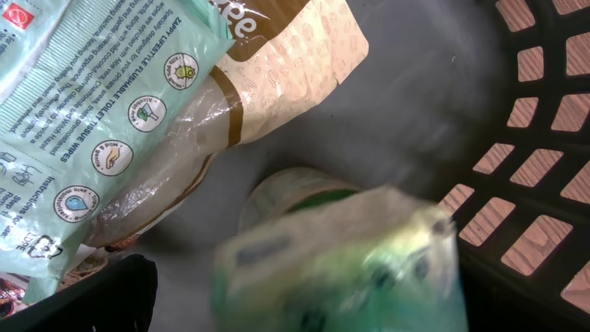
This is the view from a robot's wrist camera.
Image up/down needed from the gripper's centerline for the packet at (134, 51) ... Up.
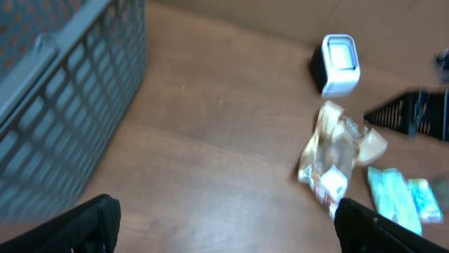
Image up/down needed from the gripper's centerline for the basket at (71, 81) ... Up.
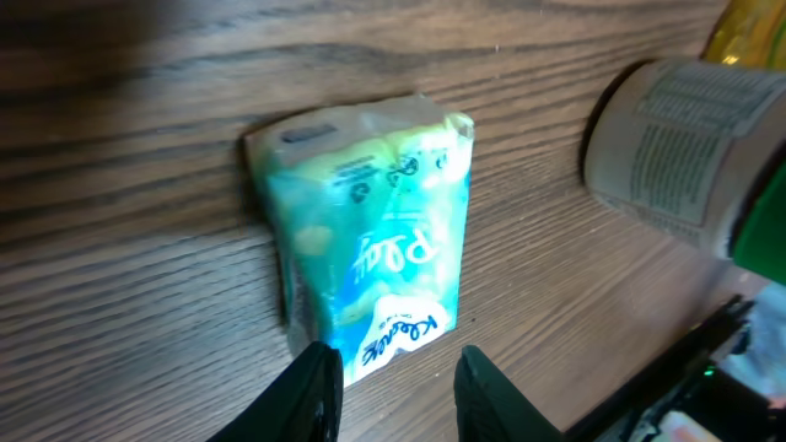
Image up/down needed from the gripper's centerline for the packet at (361, 166) ... Up.
